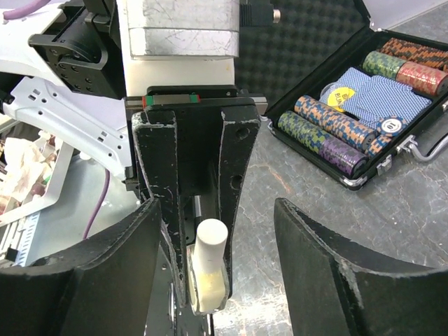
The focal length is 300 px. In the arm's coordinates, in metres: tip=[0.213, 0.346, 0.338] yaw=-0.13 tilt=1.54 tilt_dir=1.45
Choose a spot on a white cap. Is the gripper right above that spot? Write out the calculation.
White cap: at (213, 231)
Going straight down, the gripper lands at: (320, 323)
Gap right in the image ≈ -0.006 m
Gap up in the image ≈ -0.010 m (measured in the arm's xy plane; from this camera angle, the point appears above the landing spot)
Image right, in the arm's axes = (cos(yaw), sin(yaw)) = (cos(-0.13), sin(-0.13)) = (0.992, -0.130)
Image up, in the arm's axes = (-sin(yaw), cos(yaw)) = (0.130, 0.992)
Move = gap right × image right + gap up × image up = -0.006 × (0.992, -0.130) + (-0.010) × (0.130, 0.992) = (-0.007, -0.009) m
Target = tip + move = (0.213, 0.346) + (-0.007, -0.009) = (0.206, 0.337) m
Length of the move = √((-0.007)² + (-0.009)²) = 0.011 m
Lined up (within 0.02 m)? 0.011 < 0.02, so yes
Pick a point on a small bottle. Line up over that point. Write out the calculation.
Small bottle: at (206, 271)
Going straight down, the gripper lands at: (320, 323)
Gap right in the image ≈ -0.019 m
Gap up in the image ≈ -0.022 m (measured in the arm's xy plane; from this camera angle, the point appears above the landing spot)
Image right, in the arm's axes = (cos(yaw), sin(yaw)) = (cos(-0.13), sin(-0.13)) = (0.992, -0.130)
Image up, in the arm's axes = (-sin(yaw), cos(yaw)) = (0.130, 0.992)
Move = gap right × image right + gap up × image up = -0.019 × (0.992, -0.130) + (-0.022) × (0.130, 0.992) = (-0.022, -0.019) m
Target = tip + move = (0.213, 0.346) + (-0.022, -0.019) = (0.191, 0.327) m
Length of the move = √((-0.022)² + (-0.019)²) = 0.029 m
Lined up to begin with (within 0.02 m)? 0.029 ≥ 0.02, so no
